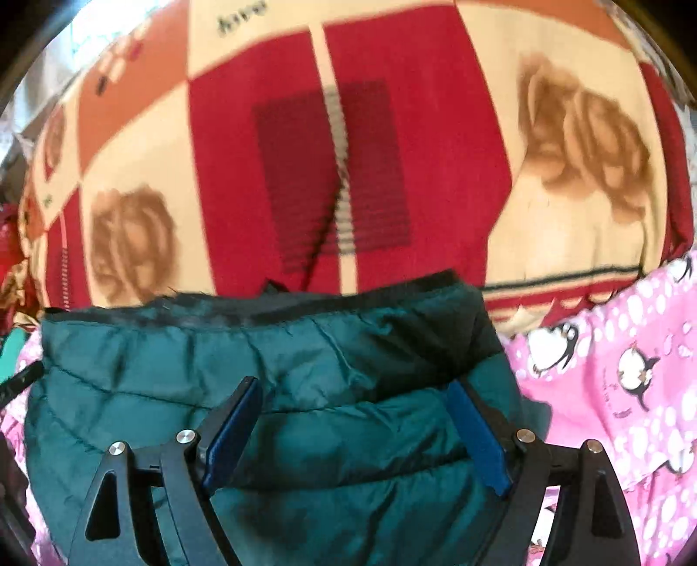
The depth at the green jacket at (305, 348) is 5.0 inches.
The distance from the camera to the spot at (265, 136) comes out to 6.9 inches.
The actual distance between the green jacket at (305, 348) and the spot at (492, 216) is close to 6.5 inches.
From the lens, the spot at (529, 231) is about 6.9 inches away.
